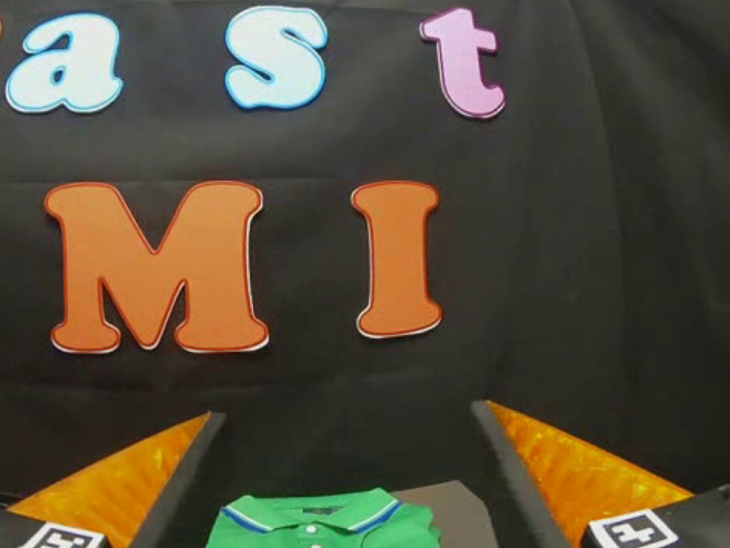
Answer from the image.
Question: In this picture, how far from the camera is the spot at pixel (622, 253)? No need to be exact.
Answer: 1.16 meters.

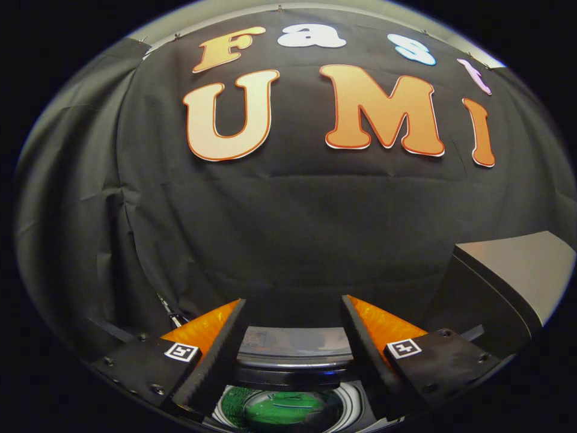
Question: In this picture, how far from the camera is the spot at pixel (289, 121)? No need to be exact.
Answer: 0.44 meters.

